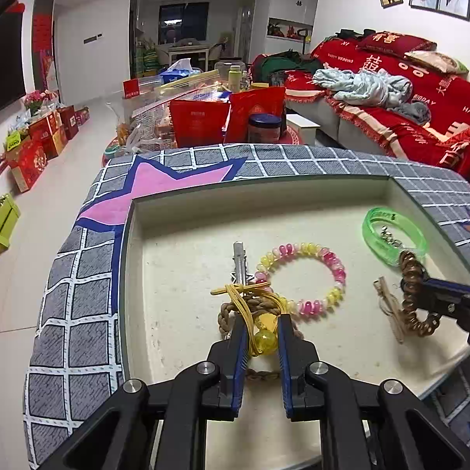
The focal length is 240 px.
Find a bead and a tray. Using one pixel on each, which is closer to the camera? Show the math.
Bead: at (266, 342), depth: about 12.6 cm
Tray: at (179, 235), depth: about 20.3 cm
Compare the depths: 12.6 < 20.3
Closer to the camera: bead
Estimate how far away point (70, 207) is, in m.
1.03
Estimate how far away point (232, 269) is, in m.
0.19
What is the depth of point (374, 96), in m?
1.07
